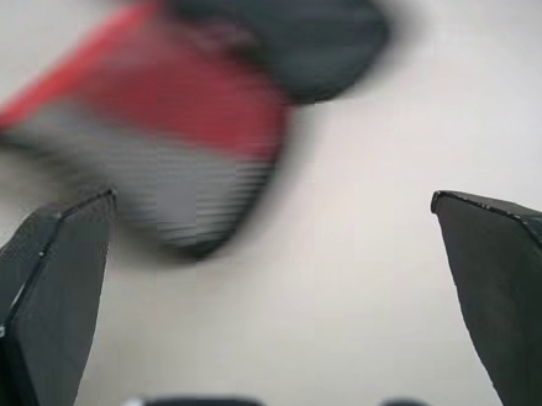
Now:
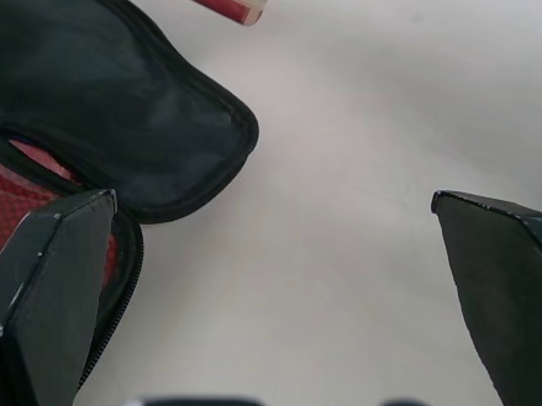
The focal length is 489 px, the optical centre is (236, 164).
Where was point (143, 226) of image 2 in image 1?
[287, 110]
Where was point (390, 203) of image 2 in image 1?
[526, 114]
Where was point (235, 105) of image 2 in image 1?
[372, 8]
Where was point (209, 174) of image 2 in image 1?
[348, 69]
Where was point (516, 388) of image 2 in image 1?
on the gripper
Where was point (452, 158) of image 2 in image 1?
out of view
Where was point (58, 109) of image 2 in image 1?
out of view
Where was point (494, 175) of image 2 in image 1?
out of view
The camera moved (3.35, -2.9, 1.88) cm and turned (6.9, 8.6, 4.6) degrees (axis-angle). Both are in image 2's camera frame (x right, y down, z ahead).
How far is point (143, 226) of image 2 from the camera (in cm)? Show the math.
In image 1: (287, 110)
Lens distortion: small
Without the rotation = (287, 110) rotated by (-6.9, -8.6, -4.6) degrees = (211, 168)
Shift in x = 211 - 143 = 68 px
Pixels from centre = 211 - 236 = -25 px
Depth = (focal length × move right - pixels from centre × move ahead) / shift = (489 × 3.35 - (-25) × 1.88) / 68 = (1638.15 - (-47)) / 68 = 1685.15 / 68 = 24.8 cm
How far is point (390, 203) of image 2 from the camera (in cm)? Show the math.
In image 1: (526, 114)
Lens distortion: small
Without the rotation = (526, 114) rotated by (-6.9, -8.6, -4.6) degrees = (430, 156)
Shift in y = 156 - 203 = -47 px
Pixels from centre = 156 - 164 = -8 px
Depth = (focal length × move down - pixels from centre × move ahead) / shift = (489 × (-2.9) - (-8) × 1.88) / (-47) = (-1418.1 - (-15.04)) / (-47) = -1403.06 / (-47) = 29.9 cm
